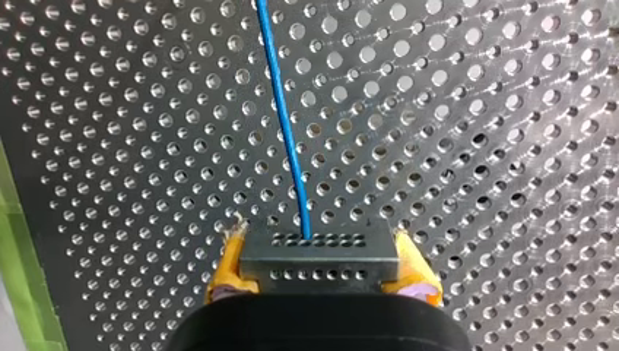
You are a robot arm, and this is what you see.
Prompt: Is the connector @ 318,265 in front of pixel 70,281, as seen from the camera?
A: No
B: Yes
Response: B

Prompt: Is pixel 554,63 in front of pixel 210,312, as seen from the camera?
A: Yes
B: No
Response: B

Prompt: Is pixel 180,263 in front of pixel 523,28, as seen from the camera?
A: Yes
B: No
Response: B

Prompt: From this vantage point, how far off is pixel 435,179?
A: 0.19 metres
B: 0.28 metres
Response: B

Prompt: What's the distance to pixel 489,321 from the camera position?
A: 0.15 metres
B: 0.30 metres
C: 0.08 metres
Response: B

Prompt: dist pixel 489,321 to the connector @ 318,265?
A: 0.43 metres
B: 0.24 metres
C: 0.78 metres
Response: B

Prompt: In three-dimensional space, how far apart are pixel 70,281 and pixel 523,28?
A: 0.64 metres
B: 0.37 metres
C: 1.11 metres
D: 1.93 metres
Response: B

